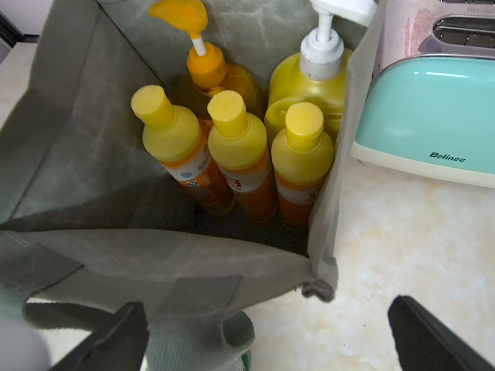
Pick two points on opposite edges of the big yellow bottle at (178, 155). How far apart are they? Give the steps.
Actual size ≈ 5.0 cm
Edges: (165, 168), (203, 132)
Size in the image = √((203 - 165)² + (168 - 132)²) = 52 px
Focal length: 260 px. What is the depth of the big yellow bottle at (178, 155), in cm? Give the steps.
Depth = focal length · actual size / size in the image = 260 · 5.0 / 52 = 25.0 cm
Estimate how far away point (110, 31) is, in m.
0.234
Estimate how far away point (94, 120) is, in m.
0.219
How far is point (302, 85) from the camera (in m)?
0.231
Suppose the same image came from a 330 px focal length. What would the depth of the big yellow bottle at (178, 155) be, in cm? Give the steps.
Depth = focal length · actual size / size in the image = 330 · 5.0 / 52 = 31.7 cm
